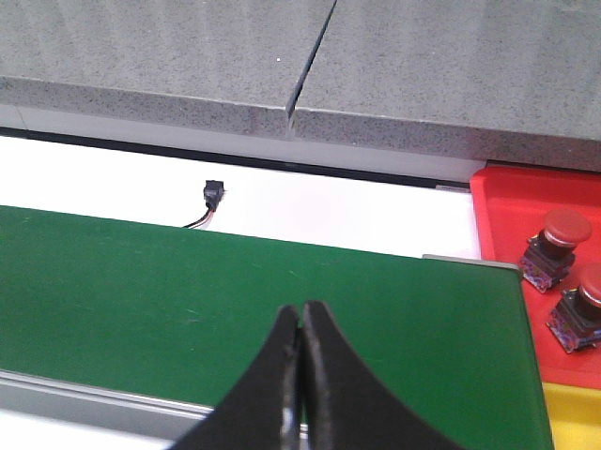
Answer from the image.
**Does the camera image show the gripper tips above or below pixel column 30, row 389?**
above

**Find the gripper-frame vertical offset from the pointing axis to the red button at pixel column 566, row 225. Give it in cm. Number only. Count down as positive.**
7.7

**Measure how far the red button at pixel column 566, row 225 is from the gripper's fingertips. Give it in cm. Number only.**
35.9

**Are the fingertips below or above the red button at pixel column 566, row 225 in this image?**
below

